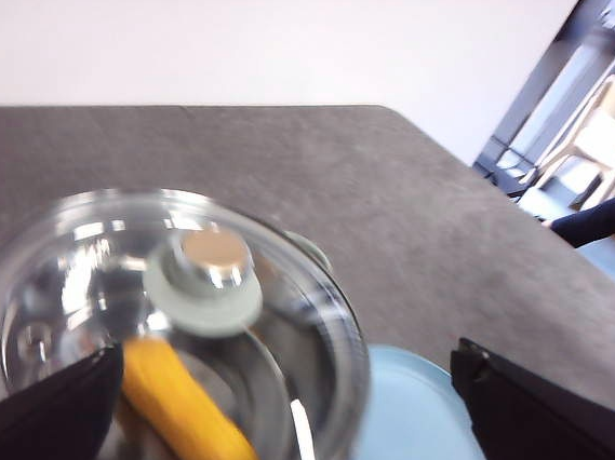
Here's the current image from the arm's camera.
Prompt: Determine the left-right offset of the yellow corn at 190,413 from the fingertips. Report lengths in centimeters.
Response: Roughly 6.3 centimeters left.

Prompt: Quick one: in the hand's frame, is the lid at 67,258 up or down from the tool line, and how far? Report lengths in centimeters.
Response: You'd move 4.3 centimeters down.

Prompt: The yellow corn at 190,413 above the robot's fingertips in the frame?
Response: No.

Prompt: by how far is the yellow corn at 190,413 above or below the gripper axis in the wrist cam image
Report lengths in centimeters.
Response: Looks like 13.1 centimeters down.

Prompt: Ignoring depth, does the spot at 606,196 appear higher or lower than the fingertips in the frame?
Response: In the frame, the spot at 606,196 appears higher than the fingertips.

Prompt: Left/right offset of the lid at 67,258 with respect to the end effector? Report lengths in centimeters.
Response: Looks like 14.8 centimeters left.

